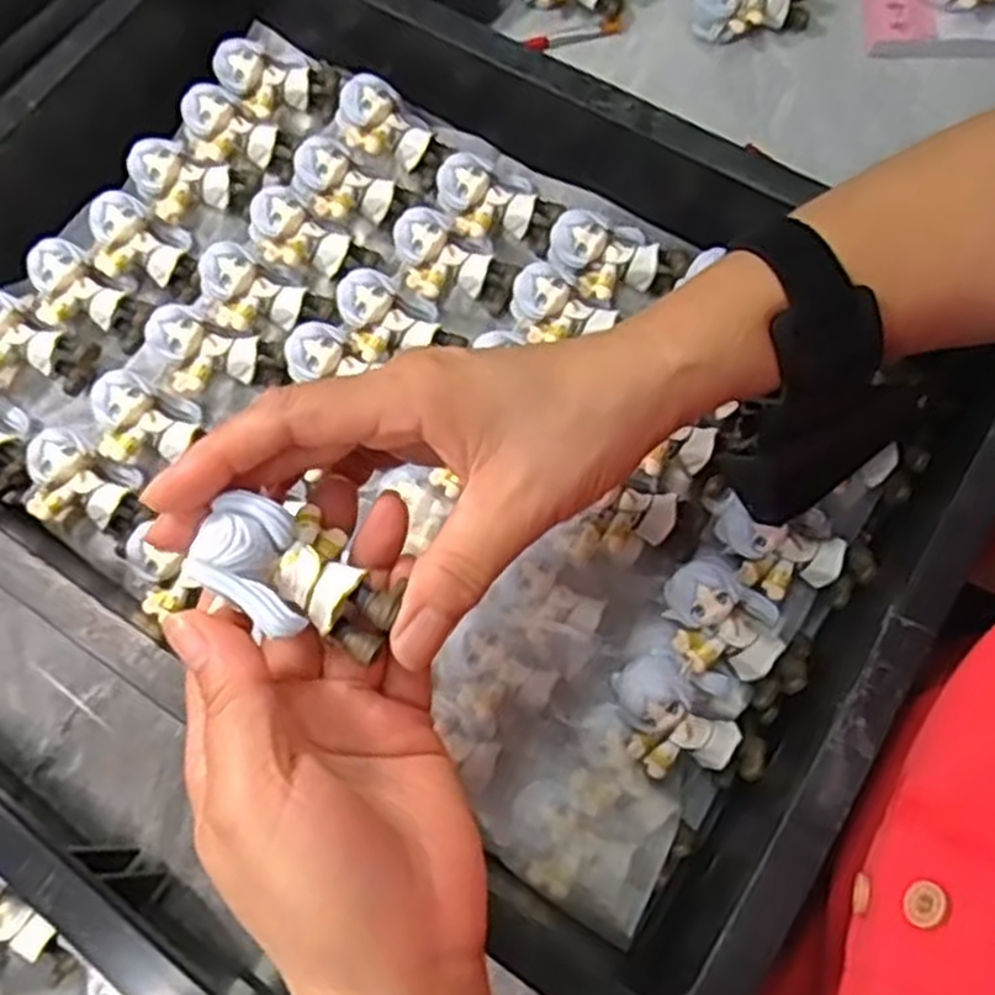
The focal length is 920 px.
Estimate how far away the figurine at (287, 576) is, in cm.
25.8
